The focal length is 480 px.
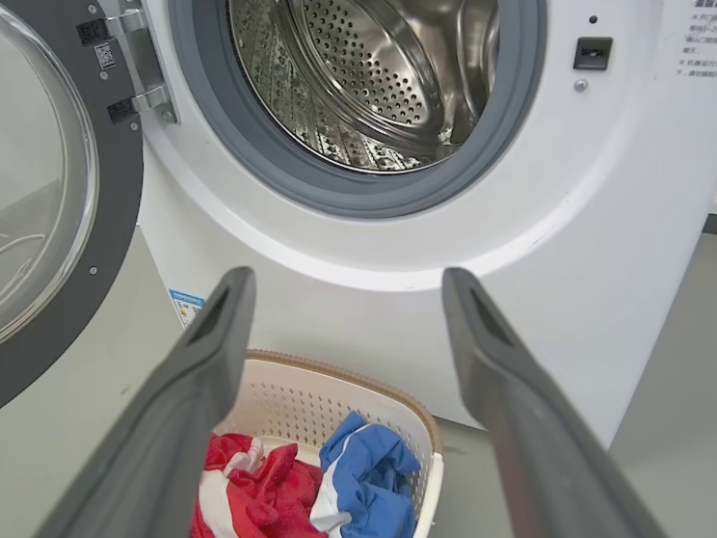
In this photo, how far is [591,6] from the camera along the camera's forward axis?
0.32 metres

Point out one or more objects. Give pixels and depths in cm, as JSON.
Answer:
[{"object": "white washer", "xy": [595, 230], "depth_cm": 39.1}, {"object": "metal hinge", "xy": [142, 56], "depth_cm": 46.1}, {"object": "grey rubber seal", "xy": [343, 194], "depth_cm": 49.1}]

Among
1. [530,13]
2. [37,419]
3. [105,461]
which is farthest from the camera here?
[37,419]

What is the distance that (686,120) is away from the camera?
0.32 m

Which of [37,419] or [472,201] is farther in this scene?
[37,419]

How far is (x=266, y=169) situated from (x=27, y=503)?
1.773 feet

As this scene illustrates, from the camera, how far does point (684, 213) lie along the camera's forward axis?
357 mm

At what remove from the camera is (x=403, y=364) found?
1.931 ft

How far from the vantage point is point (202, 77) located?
46.7 cm

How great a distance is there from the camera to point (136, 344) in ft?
2.68

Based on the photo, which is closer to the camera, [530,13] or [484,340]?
[484,340]

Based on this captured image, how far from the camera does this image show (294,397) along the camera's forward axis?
592mm

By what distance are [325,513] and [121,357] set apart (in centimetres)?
52.2

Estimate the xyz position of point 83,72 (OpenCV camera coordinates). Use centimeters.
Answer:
(-25.1, -17.9, 41.5)

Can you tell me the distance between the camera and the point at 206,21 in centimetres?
45.3

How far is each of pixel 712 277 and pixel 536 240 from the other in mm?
626

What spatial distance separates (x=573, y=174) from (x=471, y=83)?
0.40 m

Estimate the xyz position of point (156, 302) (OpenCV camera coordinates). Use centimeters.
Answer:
(-39.0, 6.3, 90.3)
